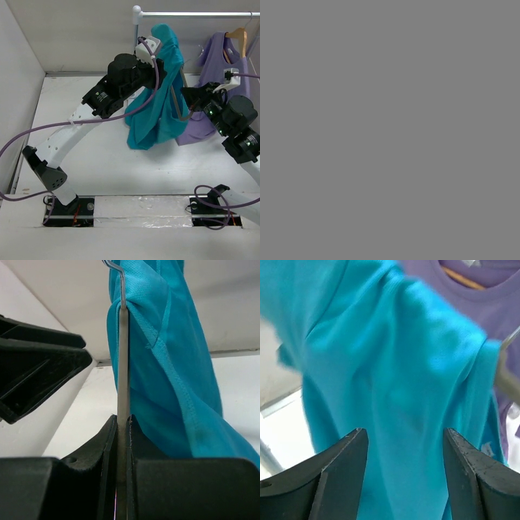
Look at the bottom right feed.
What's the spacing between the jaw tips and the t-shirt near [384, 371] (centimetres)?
4 centimetres.
